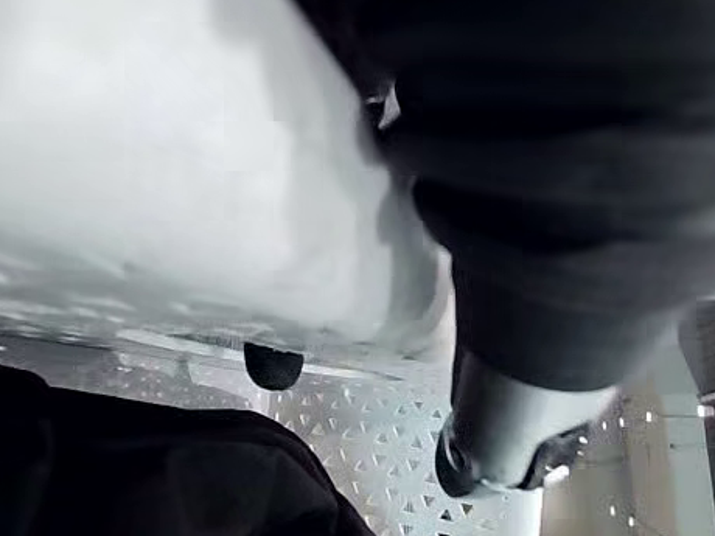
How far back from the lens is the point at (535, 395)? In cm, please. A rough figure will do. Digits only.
6
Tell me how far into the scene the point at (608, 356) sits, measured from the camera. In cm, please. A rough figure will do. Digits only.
5
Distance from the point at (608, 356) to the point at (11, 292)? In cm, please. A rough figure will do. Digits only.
7
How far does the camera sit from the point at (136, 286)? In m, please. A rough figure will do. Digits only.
0.05
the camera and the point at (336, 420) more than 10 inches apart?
no
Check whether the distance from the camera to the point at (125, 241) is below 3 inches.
yes
